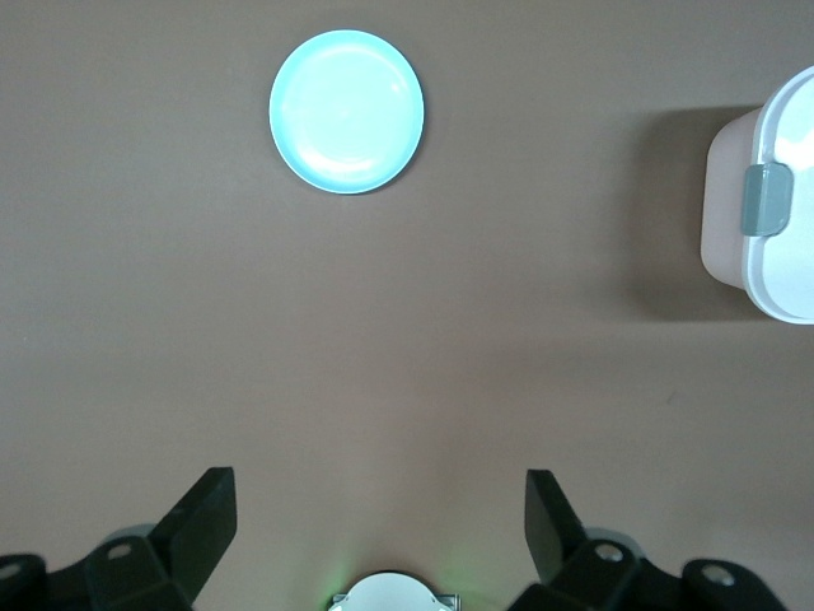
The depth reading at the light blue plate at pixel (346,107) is 0.594 m.
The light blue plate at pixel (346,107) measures 0.183 m across.
